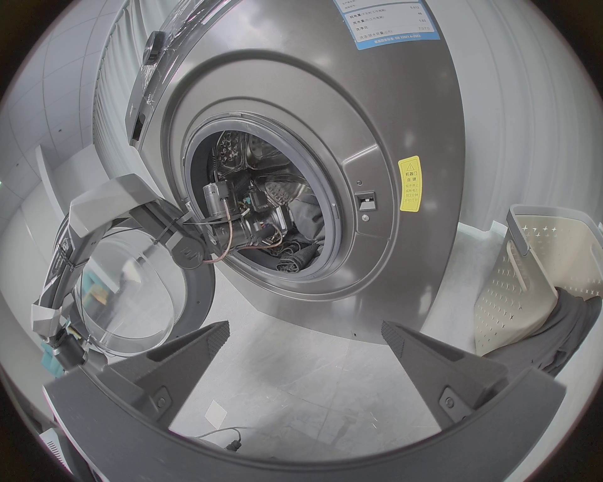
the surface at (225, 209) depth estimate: 0.26 metres.
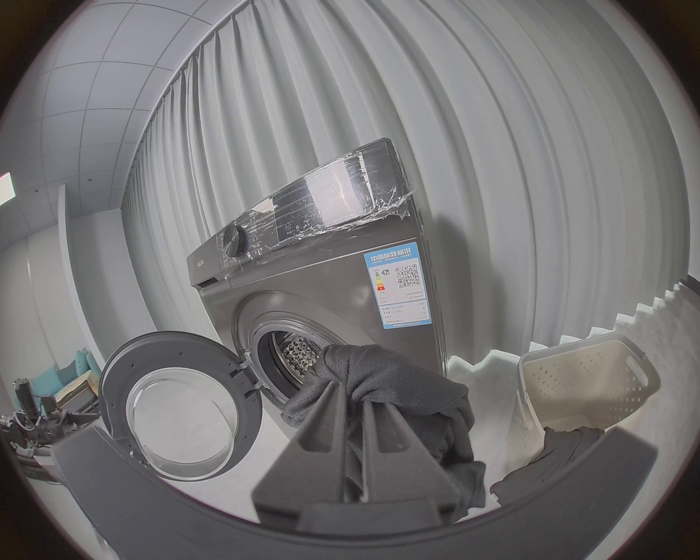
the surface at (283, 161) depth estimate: 0.83 metres.
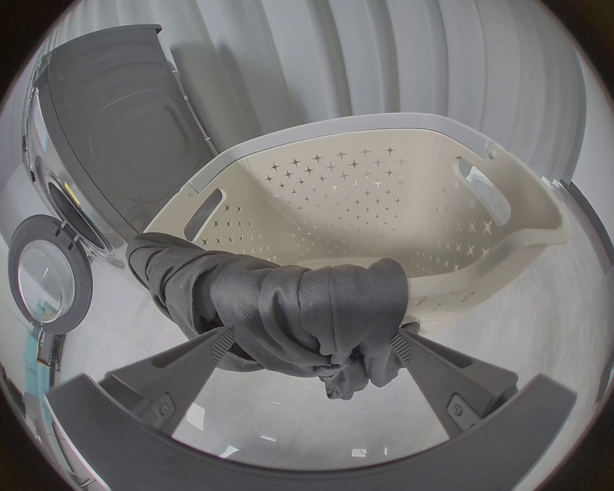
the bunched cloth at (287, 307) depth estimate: 0.09 metres.
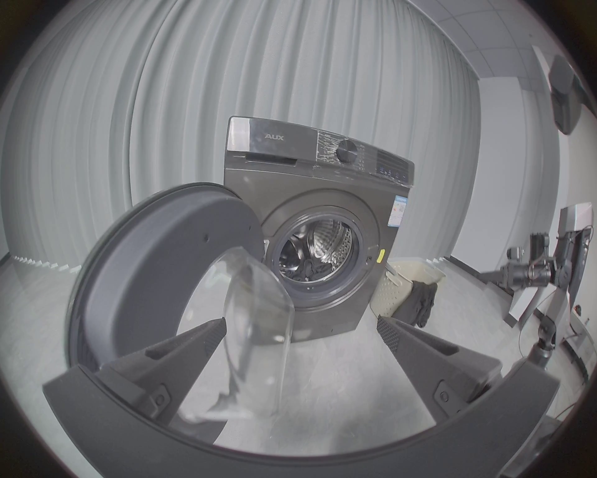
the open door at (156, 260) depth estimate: 0.09 metres.
